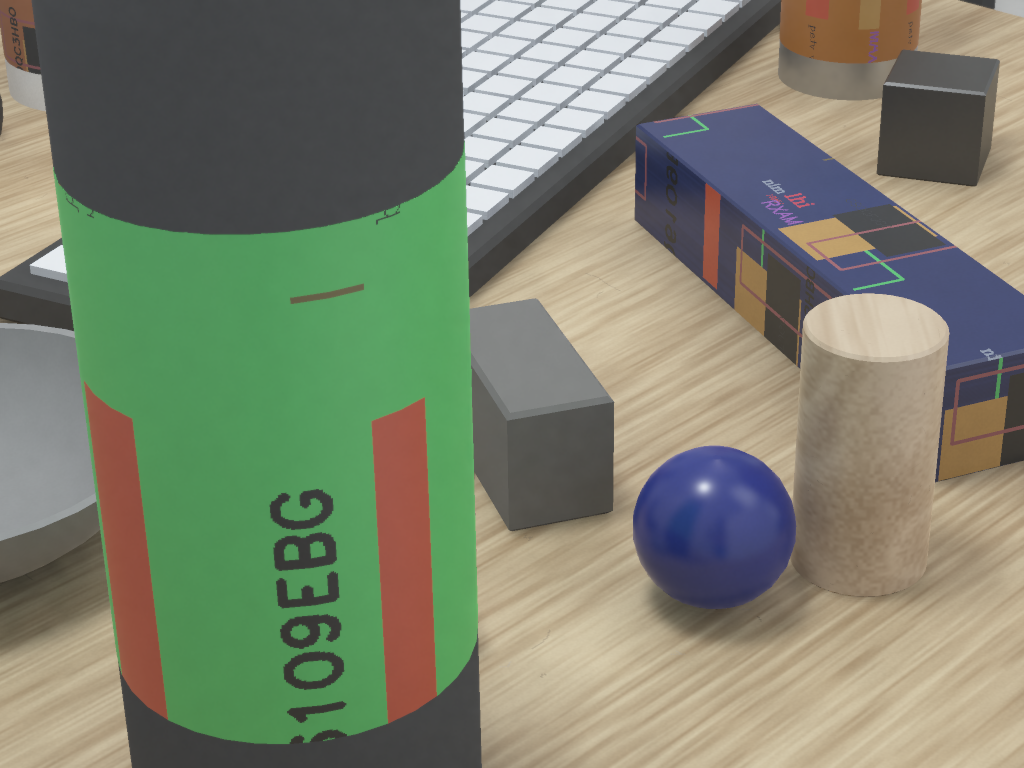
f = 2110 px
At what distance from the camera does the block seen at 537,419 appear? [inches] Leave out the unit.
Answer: 21.1
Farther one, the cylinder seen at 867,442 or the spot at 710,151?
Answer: spot at 710,151
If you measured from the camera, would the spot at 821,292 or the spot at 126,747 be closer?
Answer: spot at 126,747
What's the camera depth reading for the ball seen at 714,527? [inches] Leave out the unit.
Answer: 19.5
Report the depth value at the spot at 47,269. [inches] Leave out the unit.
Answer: 25.8
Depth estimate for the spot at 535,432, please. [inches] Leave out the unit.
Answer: 21.2
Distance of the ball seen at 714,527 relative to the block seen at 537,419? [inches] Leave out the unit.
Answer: 2.5
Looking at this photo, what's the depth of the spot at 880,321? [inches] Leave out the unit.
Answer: 19.9
